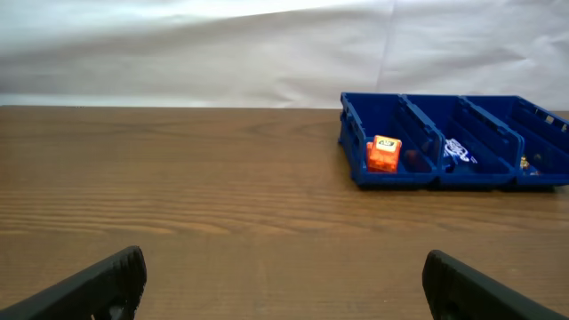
Sideways move to line up with the blue three-compartment tray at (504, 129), please.
1) left 274mm
2) right 274mm
Answer:
2
what is distance of the orange candy to the camera
1) 185mm
2) 389mm
Answer:
2
What is the lateral distance, with direction, from the gripper tips to the orange candy?
1) right 125mm
2) left 125mm
Answer:
1
How far in the gripper's pointing direction does the blue three-compartment tray lie beyond the fingertips?
1) 297mm
2) 557mm
Answer:
1
